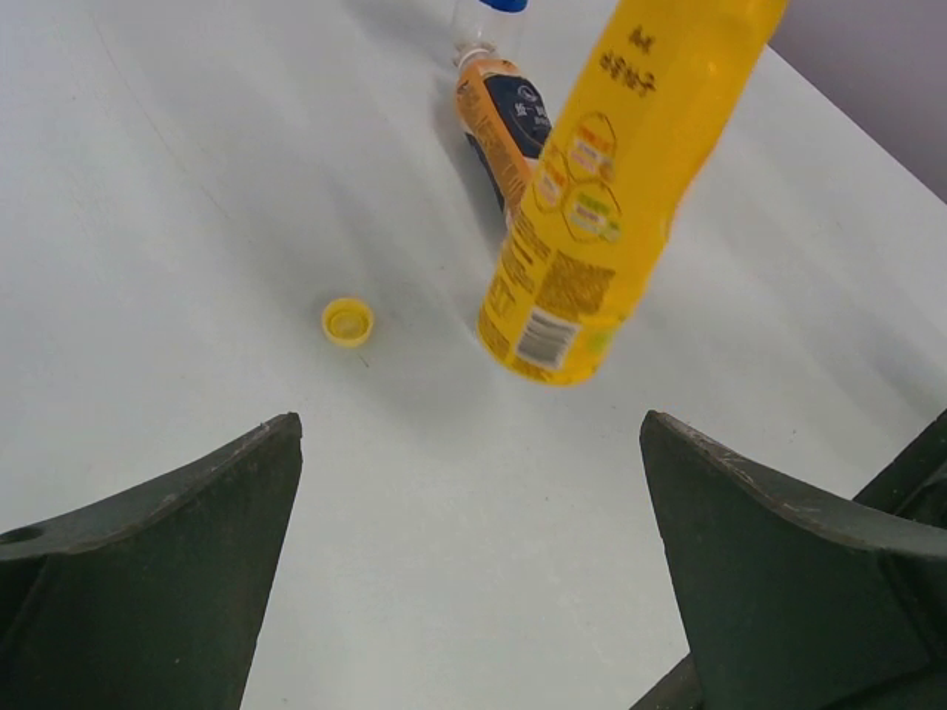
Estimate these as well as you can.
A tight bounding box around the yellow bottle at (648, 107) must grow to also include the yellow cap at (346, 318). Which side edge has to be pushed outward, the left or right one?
Left
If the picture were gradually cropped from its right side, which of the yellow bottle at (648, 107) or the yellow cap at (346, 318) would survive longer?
The yellow cap
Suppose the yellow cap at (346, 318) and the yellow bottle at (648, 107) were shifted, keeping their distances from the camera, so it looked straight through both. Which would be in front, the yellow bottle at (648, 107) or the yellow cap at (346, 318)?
The yellow bottle
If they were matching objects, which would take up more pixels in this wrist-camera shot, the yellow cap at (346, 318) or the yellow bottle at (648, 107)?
The yellow bottle
